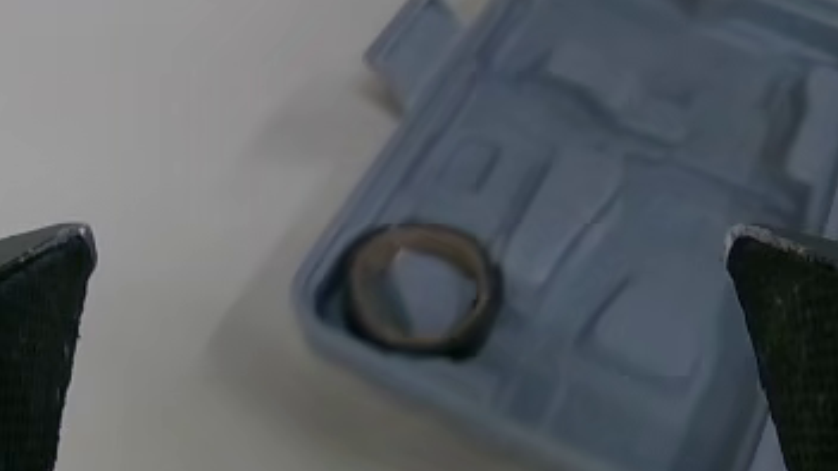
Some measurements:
### Before I do anything, I need to know how wide the dark tape roll is. Measure in mm. Roughly is fine.
Looks like 41 millimeters.

### Find the depth of the dark tape roll. Measure in mm. Roughly is fine.
That's 257 millimeters.

